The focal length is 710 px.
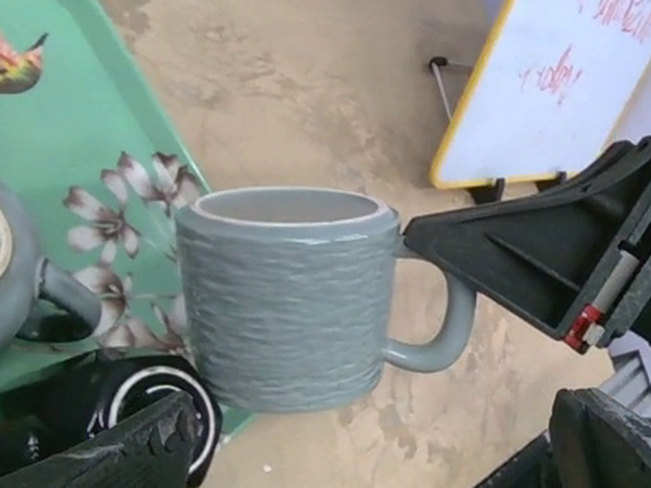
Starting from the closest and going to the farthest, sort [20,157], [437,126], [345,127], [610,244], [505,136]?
1. [610,244]
2. [20,157]
3. [345,127]
4. [505,136]
5. [437,126]

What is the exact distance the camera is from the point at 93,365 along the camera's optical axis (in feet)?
0.998

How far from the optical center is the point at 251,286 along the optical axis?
0.943 ft

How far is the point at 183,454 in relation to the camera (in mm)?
145

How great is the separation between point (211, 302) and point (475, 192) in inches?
18.70

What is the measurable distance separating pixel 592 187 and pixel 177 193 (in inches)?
10.91

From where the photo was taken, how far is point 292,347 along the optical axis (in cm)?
29.5

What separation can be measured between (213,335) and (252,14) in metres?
0.364

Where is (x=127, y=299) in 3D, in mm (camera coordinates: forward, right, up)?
(432, -113, -33)

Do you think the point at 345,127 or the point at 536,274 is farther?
the point at 345,127

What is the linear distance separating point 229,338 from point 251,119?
0.285m

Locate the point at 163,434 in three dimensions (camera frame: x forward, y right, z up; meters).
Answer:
(0.133, -0.029, -0.035)

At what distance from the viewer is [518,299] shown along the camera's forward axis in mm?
309

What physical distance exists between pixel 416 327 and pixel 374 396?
0.085m

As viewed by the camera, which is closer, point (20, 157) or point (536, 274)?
point (536, 274)

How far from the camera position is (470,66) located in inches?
31.47

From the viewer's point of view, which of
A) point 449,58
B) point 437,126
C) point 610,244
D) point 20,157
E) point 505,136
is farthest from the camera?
point 449,58

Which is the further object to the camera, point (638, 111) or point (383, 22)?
point (638, 111)

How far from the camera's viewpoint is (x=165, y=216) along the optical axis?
469 millimetres

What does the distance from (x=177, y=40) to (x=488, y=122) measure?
28.0 centimetres

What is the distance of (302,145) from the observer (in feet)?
1.902

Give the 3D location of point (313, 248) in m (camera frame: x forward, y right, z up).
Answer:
(0.281, -0.004, -0.002)

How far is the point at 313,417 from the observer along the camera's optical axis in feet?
1.636
